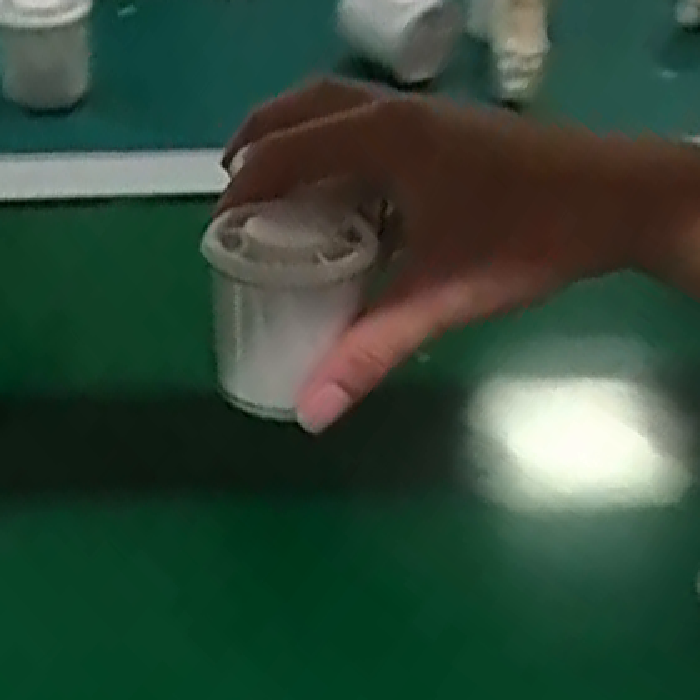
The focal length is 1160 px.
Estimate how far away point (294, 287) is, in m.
0.373
